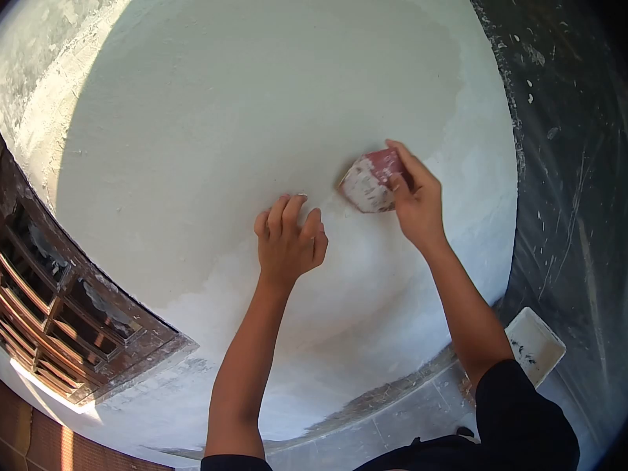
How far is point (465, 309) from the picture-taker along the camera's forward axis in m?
0.265

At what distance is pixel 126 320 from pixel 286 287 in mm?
393

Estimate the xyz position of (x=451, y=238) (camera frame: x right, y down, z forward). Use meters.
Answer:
(0.315, 0.005, 0.488)

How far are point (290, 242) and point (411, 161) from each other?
0.189 m

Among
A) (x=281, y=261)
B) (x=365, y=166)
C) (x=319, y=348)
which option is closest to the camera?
(x=365, y=166)

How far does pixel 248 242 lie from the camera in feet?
1.151

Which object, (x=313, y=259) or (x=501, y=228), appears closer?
(x=313, y=259)

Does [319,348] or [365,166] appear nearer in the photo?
[365,166]

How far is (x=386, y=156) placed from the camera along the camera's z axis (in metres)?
0.288

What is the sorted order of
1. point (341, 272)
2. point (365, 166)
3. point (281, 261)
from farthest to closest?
point (341, 272)
point (281, 261)
point (365, 166)

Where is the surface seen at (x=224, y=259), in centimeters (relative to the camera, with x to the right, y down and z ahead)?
(-13.9, 3.8, 35.6)

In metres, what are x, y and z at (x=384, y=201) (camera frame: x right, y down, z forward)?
(0.102, -0.049, 0.337)

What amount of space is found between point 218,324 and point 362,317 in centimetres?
31.6

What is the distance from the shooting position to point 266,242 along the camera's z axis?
33.1cm

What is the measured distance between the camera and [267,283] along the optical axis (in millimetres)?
336

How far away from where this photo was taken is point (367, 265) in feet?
1.471

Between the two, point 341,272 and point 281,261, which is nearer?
point 281,261

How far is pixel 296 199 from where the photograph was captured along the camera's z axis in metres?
0.301

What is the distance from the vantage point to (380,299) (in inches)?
20.01

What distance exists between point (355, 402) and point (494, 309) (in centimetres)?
76.0

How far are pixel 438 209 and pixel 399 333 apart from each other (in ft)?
1.565

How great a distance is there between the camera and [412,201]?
0.267m

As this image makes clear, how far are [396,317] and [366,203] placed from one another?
0.366 meters
